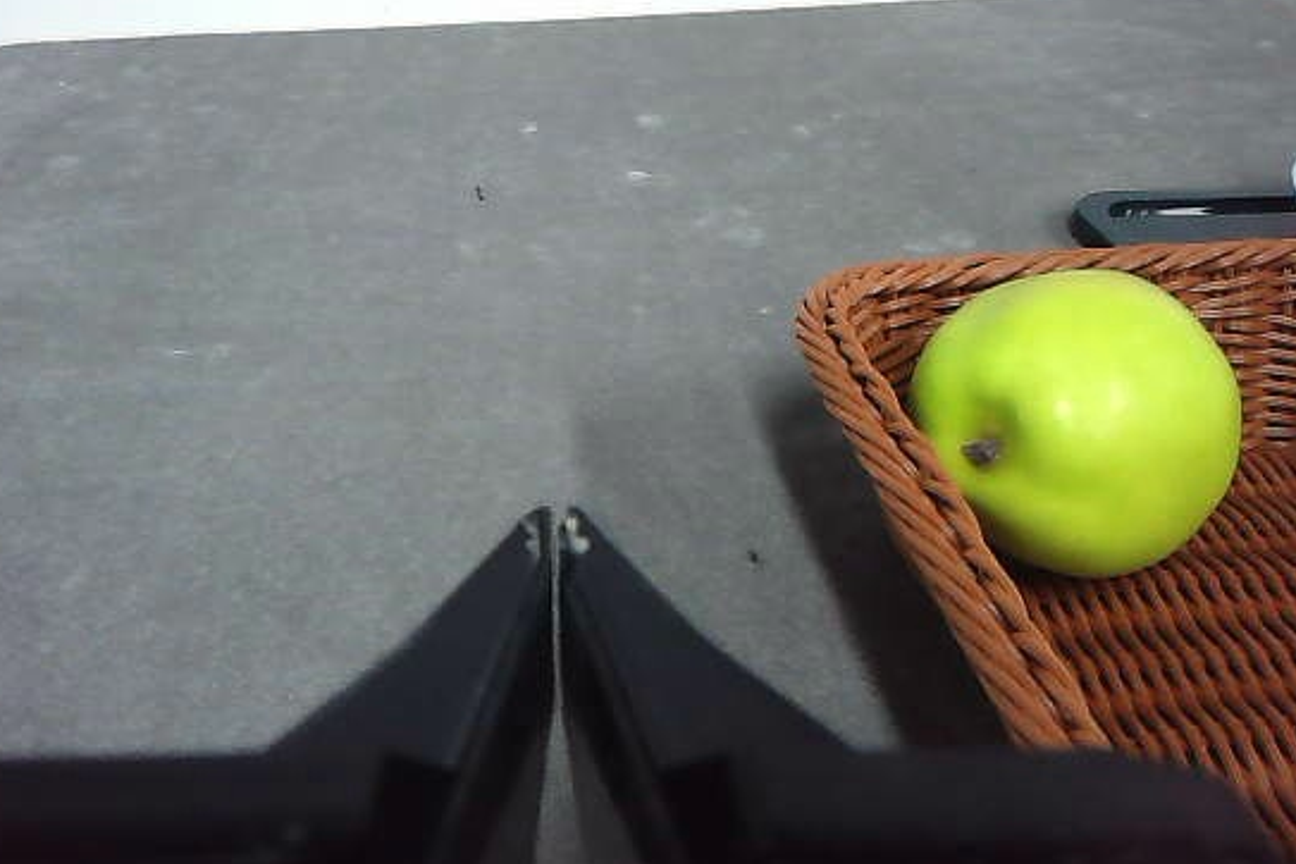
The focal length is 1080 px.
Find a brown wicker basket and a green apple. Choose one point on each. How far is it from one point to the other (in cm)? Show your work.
Brown wicker basket: pixel (1170, 659), depth ≈ 25.5 cm
Green apple: pixel (1075, 397), depth ≈ 24.1 cm
Difference across the image ≈ 6.9 cm
Depth difference = 25.5 - 24.1 = 1.4 cm
Straight-line distance = √(difference across the image² + depth difference²) = √(6.9² + 1.4²) = 7.0 cm
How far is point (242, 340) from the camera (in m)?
0.409
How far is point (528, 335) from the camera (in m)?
0.408
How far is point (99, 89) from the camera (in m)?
0.662
